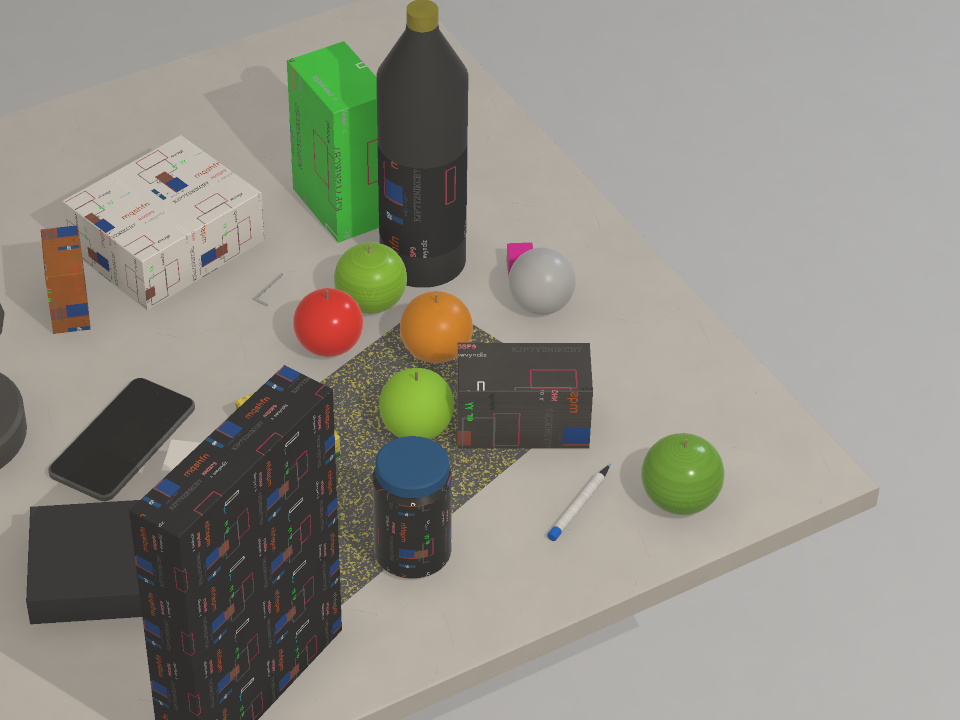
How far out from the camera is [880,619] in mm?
3063

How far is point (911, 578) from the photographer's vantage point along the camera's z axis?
10.212 feet

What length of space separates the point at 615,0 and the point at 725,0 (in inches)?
7.07

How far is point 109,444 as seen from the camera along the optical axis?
2.30 m

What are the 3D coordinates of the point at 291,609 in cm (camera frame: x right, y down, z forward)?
(-15.7, 20.8, 204.5)

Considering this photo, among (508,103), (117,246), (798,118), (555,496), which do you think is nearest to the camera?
(555,496)

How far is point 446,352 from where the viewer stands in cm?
236.1

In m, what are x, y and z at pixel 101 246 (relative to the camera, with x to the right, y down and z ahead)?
(-0.377, -0.113, 2.447)

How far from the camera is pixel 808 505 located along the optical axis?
2.27 metres

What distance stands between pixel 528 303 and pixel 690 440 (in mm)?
266

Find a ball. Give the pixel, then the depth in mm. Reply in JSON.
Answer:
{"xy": [542, 281], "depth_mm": 2400}

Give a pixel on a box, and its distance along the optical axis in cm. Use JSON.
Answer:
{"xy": [335, 139], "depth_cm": 242.6}

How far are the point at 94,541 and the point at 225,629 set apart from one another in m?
0.27

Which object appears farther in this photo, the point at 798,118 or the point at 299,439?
the point at 798,118

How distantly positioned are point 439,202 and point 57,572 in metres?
0.54

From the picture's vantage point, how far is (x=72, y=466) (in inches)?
89.65

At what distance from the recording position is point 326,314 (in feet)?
7.73

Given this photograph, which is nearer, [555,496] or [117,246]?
[555,496]

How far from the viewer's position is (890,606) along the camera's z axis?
3079 millimetres
